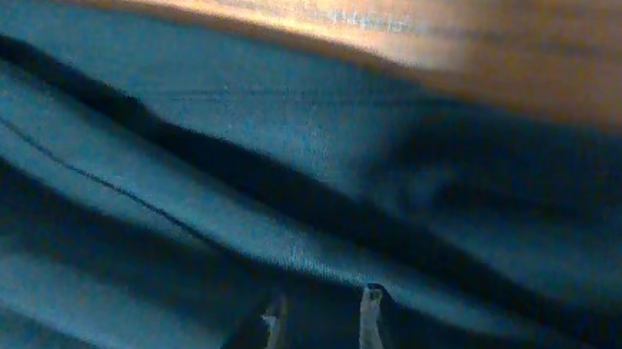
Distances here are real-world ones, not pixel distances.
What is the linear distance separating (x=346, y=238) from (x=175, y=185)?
5.1cm

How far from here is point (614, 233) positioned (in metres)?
0.094

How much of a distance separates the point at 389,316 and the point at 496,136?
0.047 m

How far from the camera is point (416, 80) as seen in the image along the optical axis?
105mm

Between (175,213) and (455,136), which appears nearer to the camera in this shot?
(455,136)

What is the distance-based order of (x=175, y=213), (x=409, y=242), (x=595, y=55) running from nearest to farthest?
(x=595, y=55) < (x=409, y=242) < (x=175, y=213)

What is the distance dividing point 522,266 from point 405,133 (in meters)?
0.040

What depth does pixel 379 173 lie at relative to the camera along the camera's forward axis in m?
0.113

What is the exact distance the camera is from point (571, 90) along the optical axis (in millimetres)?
92

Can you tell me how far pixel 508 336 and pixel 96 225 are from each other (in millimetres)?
125

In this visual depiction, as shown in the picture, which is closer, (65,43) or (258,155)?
(258,155)

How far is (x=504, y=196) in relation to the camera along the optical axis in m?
0.102

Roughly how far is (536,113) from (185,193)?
0.301 feet

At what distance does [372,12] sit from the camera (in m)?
0.106

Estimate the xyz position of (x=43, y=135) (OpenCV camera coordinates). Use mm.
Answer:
(-86, -13, 150)

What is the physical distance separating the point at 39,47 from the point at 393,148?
0.121 m

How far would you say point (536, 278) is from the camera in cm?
10.2

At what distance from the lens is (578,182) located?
9.5 centimetres

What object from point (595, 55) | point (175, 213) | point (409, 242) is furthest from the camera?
point (175, 213)

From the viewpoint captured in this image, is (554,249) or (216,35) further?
(216,35)

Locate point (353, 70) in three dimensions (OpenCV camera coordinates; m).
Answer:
(0.010, -0.025, 0.110)

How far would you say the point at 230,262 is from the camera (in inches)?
5.20

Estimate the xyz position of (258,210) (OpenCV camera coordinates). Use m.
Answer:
(-0.014, 0.010, 0.125)
